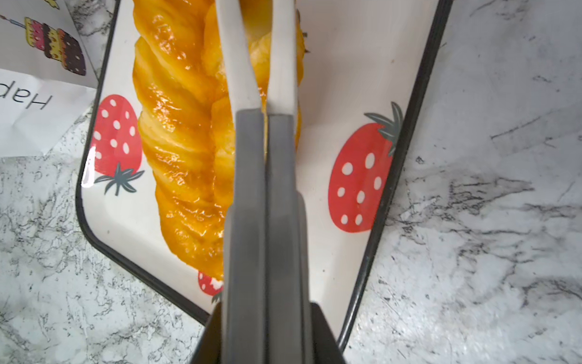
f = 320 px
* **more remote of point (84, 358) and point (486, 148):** Point (84, 358)
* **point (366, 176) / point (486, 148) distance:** 0.067 m
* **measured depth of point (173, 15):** 0.120 m
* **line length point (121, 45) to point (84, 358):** 0.287 m
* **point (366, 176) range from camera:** 0.205 m
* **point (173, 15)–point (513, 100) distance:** 0.180 m
